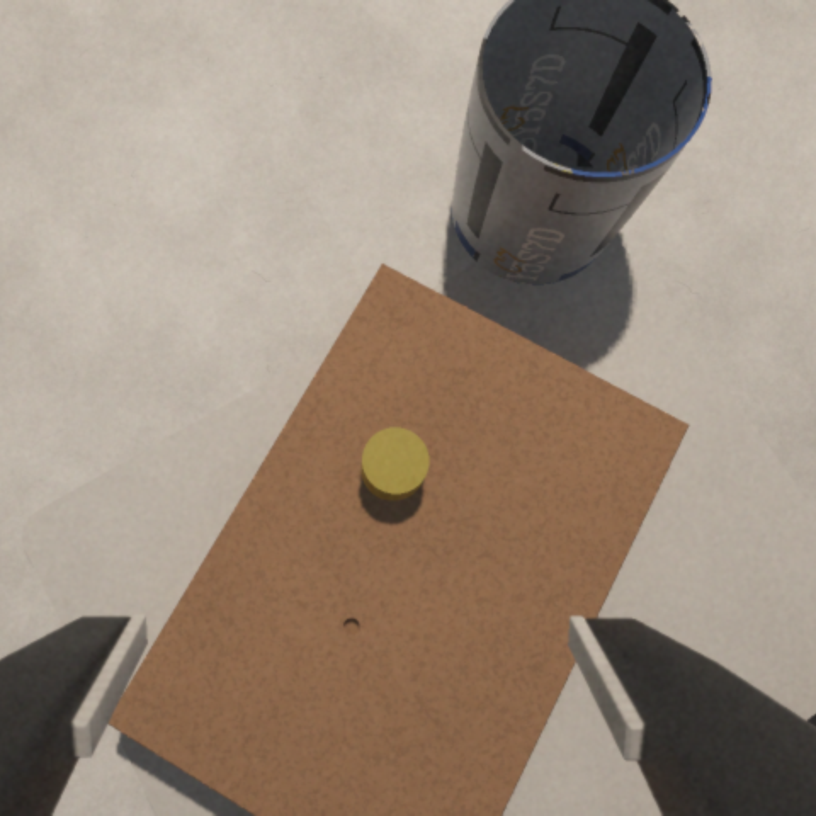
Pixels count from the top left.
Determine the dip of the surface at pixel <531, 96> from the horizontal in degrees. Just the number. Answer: 88
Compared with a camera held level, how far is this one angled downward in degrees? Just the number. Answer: 75
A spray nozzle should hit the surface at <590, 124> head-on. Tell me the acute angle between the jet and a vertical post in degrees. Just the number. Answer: 87
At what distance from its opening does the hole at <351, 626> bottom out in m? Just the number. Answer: 0.003
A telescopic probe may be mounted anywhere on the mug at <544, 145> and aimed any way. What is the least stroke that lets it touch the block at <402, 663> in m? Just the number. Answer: 0.027
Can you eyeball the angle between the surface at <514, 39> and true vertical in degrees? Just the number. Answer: 1
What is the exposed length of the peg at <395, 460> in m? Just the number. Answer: 0.018
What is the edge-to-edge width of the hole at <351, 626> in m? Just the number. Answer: 0.006
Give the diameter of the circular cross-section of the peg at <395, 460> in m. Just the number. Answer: 0.022
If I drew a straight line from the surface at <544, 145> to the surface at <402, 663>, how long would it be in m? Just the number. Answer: 0.217
